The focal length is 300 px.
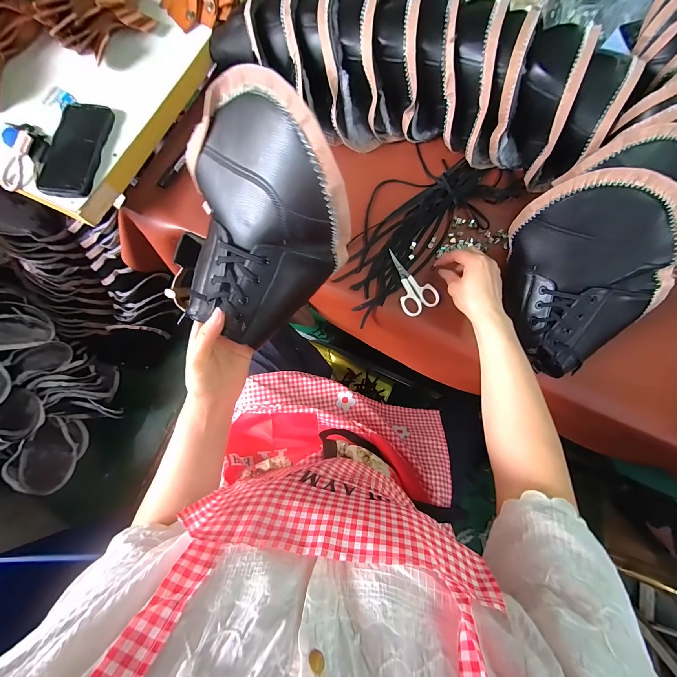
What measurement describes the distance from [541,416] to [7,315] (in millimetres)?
1313

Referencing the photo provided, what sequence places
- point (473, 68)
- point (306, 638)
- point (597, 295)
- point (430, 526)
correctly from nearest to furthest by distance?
point (306, 638)
point (430, 526)
point (597, 295)
point (473, 68)

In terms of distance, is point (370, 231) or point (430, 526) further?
point (370, 231)

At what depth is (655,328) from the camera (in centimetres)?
50.1

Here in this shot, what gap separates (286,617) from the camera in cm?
18.6

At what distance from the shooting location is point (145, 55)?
55.4 centimetres

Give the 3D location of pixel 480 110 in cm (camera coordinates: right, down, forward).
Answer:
(22.2, -35.6, 46.6)

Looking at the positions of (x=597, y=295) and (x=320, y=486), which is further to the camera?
(x=597, y=295)

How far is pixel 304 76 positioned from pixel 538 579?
0.689 m

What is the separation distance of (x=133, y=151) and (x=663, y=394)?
0.957 metres

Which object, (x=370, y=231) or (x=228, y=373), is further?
(x=370, y=231)

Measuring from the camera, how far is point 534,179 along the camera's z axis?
1.662ft

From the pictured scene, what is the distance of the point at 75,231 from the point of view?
872mm

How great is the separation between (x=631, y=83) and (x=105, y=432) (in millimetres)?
1612

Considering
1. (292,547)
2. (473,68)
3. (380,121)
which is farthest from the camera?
(380,121)

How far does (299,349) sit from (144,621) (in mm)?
492

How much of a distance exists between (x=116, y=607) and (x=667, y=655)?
1.382 metres

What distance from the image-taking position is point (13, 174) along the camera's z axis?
0.482 metres

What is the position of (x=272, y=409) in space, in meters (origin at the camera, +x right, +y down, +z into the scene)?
(-0.117, 0.127, 0.530)

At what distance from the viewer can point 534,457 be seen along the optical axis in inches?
13.05

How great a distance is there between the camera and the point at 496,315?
386 millimetres

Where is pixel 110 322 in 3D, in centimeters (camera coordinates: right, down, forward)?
(-77.6, -5.3, 101.5)

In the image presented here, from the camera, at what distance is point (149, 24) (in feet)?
1.795
